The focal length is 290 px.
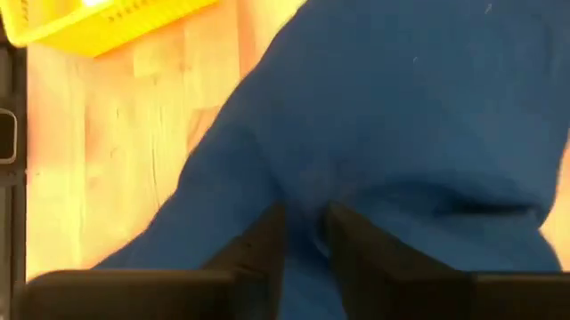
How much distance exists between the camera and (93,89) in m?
0.248

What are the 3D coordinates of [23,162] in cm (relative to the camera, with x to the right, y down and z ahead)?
(-22.8, 0.0, 25.2)

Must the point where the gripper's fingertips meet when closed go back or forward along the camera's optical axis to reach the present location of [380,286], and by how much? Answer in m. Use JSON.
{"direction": "back", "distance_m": 0.045}

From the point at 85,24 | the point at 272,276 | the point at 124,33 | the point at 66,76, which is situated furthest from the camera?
the point at 66,76

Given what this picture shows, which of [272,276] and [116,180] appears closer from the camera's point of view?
[272,276]

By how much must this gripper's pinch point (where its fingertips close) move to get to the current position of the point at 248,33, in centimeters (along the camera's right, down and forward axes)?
(-3.8, -12.2, 12.2)

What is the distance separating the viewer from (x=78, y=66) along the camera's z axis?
0.251 metres

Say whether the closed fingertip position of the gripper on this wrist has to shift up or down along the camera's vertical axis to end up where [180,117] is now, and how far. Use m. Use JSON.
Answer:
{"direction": "up", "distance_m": 0.054}

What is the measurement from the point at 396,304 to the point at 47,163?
301mm

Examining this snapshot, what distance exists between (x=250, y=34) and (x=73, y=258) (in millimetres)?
239

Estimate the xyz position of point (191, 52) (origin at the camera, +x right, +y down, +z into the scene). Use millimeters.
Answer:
(-75, -91, 237)

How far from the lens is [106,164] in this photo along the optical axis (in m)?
0.242

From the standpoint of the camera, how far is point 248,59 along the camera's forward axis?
0.754 ft

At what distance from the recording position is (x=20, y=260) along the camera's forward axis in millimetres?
250

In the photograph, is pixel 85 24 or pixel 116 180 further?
pixel 116 180

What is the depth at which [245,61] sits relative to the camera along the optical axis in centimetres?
23.0

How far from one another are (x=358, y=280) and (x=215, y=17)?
232mm

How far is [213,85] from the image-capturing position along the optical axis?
0.233 metres

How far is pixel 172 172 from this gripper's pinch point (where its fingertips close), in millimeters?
160

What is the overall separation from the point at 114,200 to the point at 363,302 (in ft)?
0.762

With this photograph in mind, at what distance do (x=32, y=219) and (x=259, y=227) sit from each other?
0.900 feet

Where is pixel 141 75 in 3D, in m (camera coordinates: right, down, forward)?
(-0.119, -0.073, 0.242)

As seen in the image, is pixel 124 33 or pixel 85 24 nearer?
pixel 85 24

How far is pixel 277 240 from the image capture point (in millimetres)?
75

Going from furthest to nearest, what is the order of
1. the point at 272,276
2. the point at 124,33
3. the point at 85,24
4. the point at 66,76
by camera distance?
1. the point at 66,76
2. the point at 124,33
3. the point at 85,24
4. the point at 272,276

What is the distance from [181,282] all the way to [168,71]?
9.36 inches

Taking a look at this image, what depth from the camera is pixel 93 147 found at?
0.245 meters
